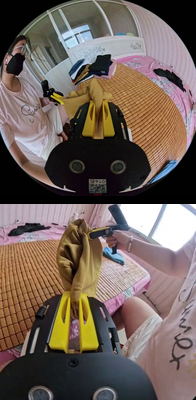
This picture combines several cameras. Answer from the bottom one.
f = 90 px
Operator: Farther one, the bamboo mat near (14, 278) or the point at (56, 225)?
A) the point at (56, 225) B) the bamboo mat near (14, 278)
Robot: A
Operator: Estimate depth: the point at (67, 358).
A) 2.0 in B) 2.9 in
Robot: A
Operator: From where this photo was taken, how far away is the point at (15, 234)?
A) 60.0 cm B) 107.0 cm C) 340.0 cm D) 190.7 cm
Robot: A
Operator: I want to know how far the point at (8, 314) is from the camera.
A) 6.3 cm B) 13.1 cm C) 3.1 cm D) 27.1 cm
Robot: D
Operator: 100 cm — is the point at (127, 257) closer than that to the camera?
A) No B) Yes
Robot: A
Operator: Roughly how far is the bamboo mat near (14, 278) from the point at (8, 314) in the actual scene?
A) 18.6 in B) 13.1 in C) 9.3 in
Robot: C
